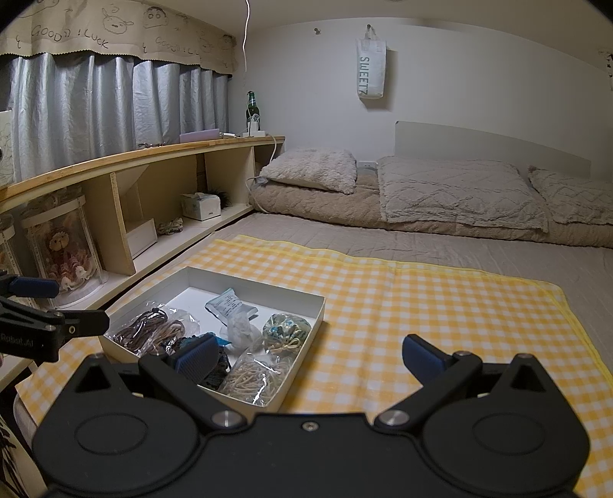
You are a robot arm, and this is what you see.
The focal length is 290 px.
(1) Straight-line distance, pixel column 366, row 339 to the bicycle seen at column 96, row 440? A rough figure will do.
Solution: bicycle not found
(2) Give the 3D distance separating pixel column 320, row 174 and the box seen at column 307, row 303. A rough figure will do.
Solution: 27 inches
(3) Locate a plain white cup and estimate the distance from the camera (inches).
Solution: not in this picture
